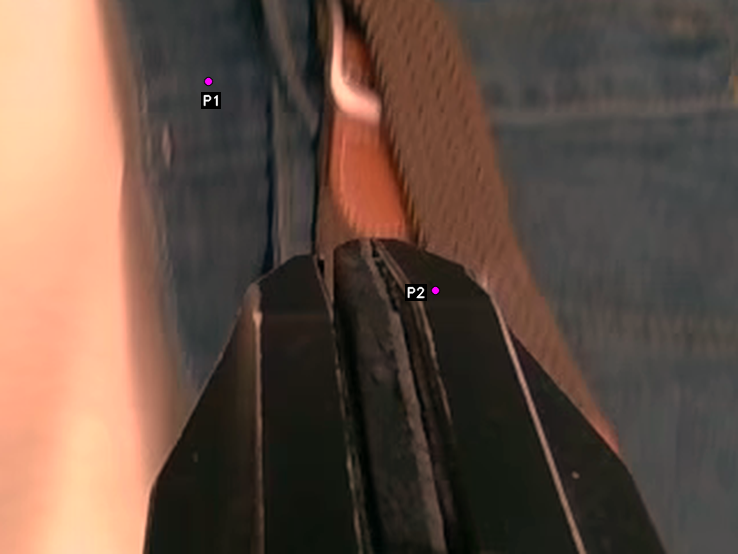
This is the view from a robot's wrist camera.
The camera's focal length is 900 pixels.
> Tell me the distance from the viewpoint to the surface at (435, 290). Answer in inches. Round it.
3
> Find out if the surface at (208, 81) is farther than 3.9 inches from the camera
yes
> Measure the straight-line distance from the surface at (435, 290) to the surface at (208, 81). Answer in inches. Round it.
6
